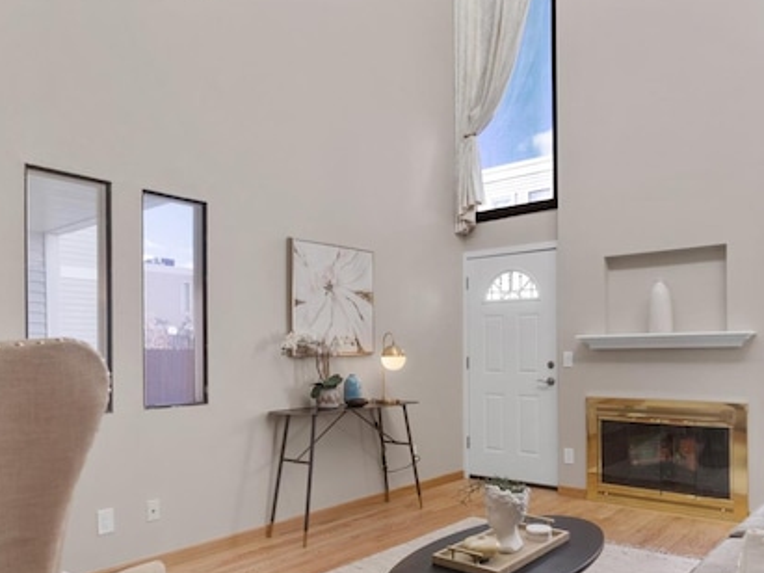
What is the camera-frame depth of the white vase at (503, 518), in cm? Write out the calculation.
Edges: (508, 488), (503, 551)
Actual size across the view ≈ 24.0 cm
Size in pixels = √((508 − 503)² + (551 − 488)²) = 63 px
Focal length ≈ 610 px
Distance from the camera = focal length × actual size / size in pixels = 610 × 24.0 / 63 = 232.4 cm
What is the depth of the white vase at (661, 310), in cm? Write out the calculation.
Edges: (661, 280), (660, 333)
Actual size across the view ≈ 39.2 cm
Size in pixels = √((661 − 660)² + (333 − 280)²) = 53 px
Distance from the camera = focal length × actual size / size in pixels = 610 × 39.2 / 53 = 451.2 cm
